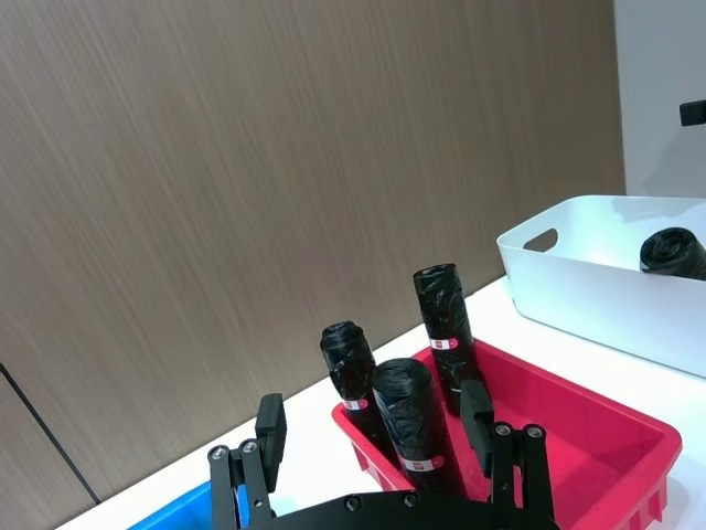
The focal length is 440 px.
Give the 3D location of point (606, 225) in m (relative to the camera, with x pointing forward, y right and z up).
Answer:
(0.647, 0.376, 0.049)

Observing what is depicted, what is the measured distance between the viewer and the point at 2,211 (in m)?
0.43

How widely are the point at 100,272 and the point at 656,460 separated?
53.3cm

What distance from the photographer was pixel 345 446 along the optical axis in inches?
19.52

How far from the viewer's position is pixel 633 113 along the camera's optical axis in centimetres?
79.5

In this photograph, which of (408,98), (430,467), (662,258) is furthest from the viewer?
(408,98)

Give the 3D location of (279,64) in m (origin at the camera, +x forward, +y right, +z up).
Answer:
(0.522, -0.091, 0.234)

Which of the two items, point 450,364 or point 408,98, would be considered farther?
point 408,98

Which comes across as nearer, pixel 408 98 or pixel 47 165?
pixel 47 165

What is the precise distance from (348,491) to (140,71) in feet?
1.61

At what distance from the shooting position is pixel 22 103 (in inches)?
16.57

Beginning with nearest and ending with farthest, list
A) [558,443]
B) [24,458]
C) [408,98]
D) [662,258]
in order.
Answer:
[558,443] → [662,258] → [24,458] → [408,98]

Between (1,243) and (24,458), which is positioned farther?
(24,458)

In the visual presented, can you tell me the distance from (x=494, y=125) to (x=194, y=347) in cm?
54.9

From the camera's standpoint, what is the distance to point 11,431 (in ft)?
1.53

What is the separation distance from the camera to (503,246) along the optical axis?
1.904 ft

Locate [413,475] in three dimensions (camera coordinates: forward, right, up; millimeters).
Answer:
(323, 43, -162)

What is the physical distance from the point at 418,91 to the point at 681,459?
0.51m

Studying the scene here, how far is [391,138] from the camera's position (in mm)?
607

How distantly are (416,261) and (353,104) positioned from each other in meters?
0.25

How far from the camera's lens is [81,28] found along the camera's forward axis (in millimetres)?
430

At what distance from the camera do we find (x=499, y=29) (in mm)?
655

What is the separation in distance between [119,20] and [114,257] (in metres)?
0.25
